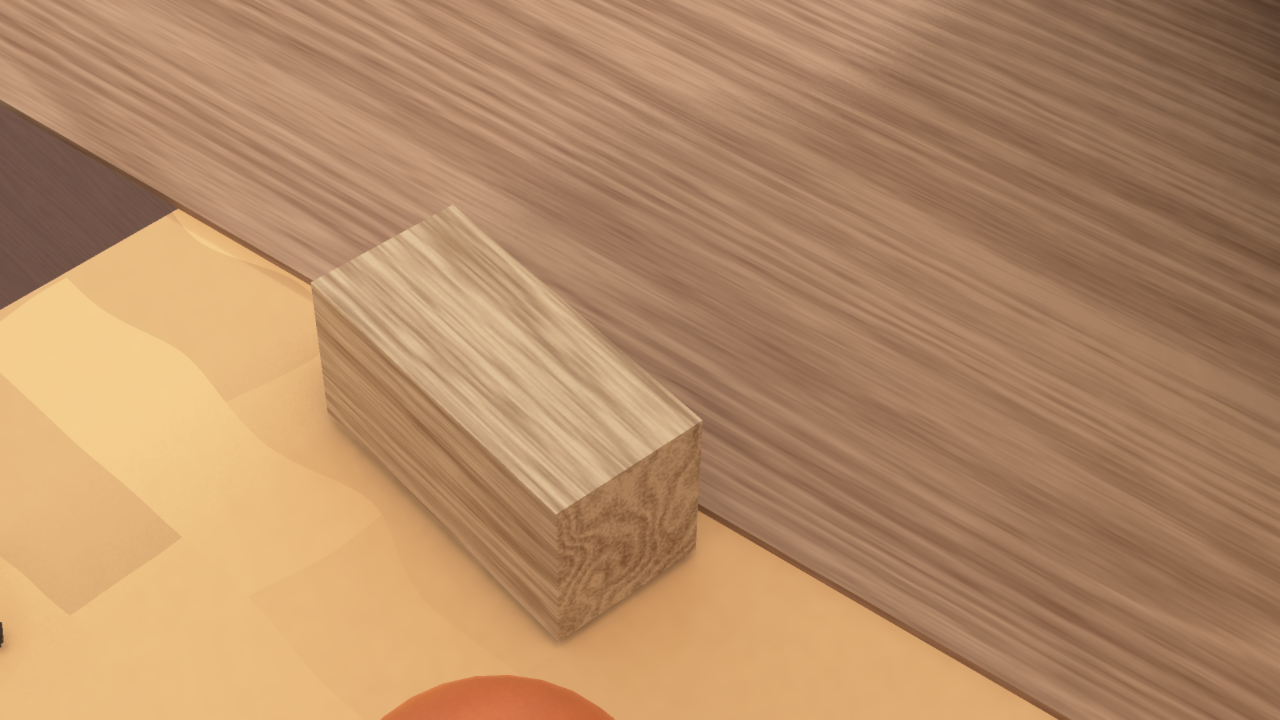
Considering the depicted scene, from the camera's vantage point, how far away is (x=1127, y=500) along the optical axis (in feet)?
1.437

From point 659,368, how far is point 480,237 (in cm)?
5.1

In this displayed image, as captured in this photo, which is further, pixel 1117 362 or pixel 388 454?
pixel 1117 362

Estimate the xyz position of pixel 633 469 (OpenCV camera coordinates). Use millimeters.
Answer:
(-1, 19, 395)

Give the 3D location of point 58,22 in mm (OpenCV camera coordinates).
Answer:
(-138, -80, 534)

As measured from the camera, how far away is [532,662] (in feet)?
1.352

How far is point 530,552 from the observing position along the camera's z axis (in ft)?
1.322

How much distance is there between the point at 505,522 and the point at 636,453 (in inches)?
1.13

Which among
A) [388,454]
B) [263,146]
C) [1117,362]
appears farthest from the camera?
[263,146]

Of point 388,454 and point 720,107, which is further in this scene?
point 720,107

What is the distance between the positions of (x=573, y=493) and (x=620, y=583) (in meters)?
0.033

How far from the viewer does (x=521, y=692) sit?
1.130 ft

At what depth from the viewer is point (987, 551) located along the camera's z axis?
42.9 centimetres

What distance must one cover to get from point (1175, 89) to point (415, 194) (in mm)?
178

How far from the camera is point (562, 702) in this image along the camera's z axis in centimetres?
34.5

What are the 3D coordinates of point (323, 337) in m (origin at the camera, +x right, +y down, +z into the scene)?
(-0.061, -0.004, 0.432)

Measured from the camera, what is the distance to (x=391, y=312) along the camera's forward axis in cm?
41.8

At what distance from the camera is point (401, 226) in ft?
1.600

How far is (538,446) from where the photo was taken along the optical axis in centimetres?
39.6

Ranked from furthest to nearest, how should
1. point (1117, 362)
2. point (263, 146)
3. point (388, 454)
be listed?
point (263, 146)
point (1117, 362)
point (388, 454)

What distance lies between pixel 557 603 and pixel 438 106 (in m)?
0.154

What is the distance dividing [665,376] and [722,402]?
13 mm
